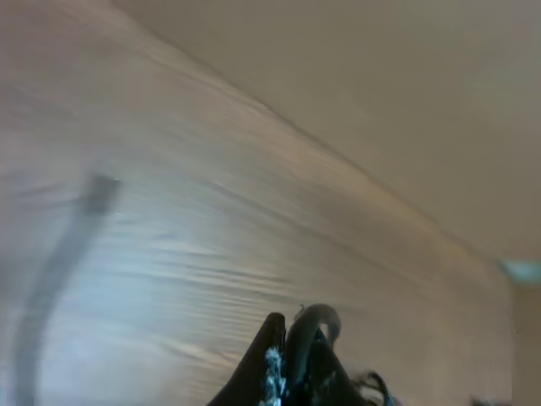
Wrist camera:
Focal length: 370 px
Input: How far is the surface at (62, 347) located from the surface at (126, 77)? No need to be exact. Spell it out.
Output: three hundred eighteen millimetres
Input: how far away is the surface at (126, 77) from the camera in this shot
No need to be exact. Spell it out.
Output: four hundred seventy millimetres
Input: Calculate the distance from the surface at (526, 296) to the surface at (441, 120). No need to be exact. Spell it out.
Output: seven hundred fifty-five millimetres
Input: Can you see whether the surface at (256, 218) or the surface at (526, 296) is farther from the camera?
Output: the surface at (526, 296)
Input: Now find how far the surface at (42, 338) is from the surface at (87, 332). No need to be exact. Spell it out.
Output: thirty-nine millimetres
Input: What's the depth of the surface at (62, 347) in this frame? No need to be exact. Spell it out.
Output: three hundred eighty-three millimetres
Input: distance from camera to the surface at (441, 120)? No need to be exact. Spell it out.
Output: five hundred twenty-three millimetres
